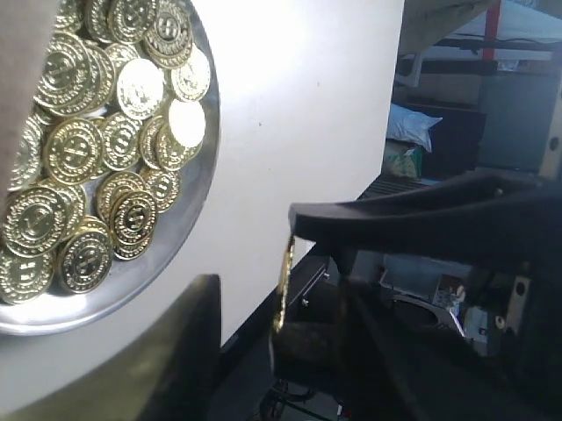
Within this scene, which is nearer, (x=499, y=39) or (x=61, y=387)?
(x=61, y=387)

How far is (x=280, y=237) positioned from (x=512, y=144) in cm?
319.6

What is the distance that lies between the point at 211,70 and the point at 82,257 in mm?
142

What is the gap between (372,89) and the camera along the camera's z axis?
2.361ft

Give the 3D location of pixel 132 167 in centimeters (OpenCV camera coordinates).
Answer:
(-8.8, -1.4, 25.9)

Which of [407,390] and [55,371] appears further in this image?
[55,371]

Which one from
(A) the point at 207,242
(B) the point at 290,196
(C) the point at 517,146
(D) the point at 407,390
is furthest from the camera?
(C) the point at 517,146

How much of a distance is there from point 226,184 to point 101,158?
14.2cm

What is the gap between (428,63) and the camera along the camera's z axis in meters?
2.157

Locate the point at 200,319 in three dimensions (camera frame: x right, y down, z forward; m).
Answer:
(-0.016, 0.027, 0.090)

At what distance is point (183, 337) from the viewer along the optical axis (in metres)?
0.083

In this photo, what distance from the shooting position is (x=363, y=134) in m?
0.725

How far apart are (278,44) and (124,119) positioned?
0.659 ft

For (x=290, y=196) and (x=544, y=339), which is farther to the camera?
(x=290, y=196)

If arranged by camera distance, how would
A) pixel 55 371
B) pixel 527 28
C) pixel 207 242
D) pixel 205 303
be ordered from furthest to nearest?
pixel 527 28 → pixel 207 242 → pixel 55 371 → pixel 205 303

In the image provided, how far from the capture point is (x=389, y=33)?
0.742 m

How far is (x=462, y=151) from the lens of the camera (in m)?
3.180

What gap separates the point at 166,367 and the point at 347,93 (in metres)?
0.571

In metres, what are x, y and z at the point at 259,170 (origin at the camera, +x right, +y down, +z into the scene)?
(-0.019, -0.020, 0.414)

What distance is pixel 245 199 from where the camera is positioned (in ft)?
1.309

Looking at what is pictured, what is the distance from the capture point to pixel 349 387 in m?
0.102

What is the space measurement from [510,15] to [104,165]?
1989 mm

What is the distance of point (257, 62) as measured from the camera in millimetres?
372
